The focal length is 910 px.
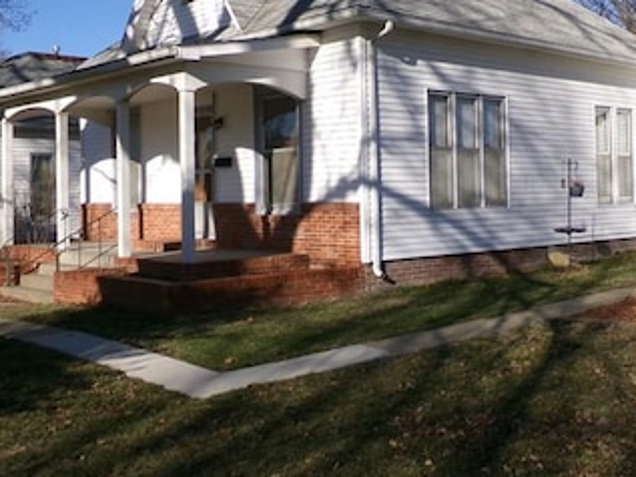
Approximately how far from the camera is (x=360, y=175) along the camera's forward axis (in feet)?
41.9

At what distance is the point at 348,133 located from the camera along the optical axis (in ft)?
42.4

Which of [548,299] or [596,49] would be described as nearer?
[548,299]

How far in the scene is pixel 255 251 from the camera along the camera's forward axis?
14256 millimetres

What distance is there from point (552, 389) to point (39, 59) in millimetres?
26993

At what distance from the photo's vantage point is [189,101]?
39.7 ft

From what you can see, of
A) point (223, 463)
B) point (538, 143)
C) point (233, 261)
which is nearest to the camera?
point (223, 463)

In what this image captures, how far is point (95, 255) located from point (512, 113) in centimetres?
715

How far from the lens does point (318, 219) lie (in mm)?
13407

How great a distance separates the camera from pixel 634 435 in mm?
5753

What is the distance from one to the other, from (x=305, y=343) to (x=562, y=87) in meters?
8.48

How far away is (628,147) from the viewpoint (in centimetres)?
1704

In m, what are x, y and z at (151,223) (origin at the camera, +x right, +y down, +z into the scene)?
(-3.01, -0.29, 16.97)

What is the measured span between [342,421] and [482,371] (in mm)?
1724

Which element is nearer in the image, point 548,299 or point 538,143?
point 548,299

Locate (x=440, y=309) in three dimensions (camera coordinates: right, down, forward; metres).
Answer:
(1.51, 0.87, 11.17)

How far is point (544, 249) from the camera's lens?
600 inches

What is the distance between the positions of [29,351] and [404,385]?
14.1 ft

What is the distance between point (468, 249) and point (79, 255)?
6.31 m

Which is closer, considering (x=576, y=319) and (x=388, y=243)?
(x=576, y=319)

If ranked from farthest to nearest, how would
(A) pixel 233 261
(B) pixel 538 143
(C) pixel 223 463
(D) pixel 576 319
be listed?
(B) pixel 538 143
(A) pixel 233 261
(D) pixel 576 319
(C) pixel 223 463

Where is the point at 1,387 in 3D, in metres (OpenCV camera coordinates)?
(-2.68, 1.26, 8.11)

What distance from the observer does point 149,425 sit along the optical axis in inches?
264
